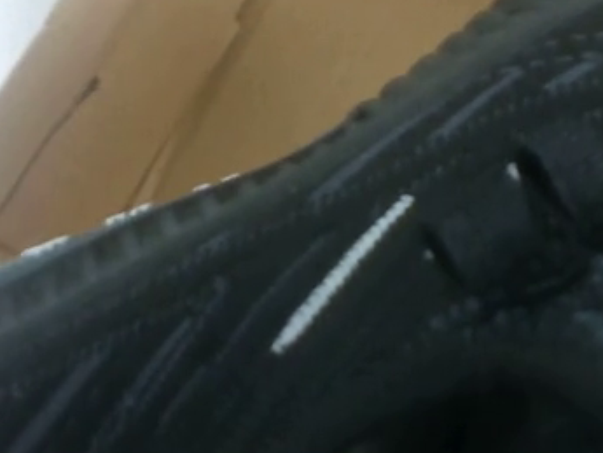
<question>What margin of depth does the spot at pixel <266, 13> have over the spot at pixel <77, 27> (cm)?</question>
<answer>About 12.4 centimetres.</answer>
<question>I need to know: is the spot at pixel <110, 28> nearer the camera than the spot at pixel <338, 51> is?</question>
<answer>Yes.</answer>
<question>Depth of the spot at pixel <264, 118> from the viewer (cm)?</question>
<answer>About 39.4 centimetres.</answer>
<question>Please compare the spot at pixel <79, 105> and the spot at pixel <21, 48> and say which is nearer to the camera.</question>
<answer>The spot at pixel <79, 105>.</answer>
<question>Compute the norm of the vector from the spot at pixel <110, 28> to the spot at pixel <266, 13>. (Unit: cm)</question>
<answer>About 12.6 centimetres.</answer>
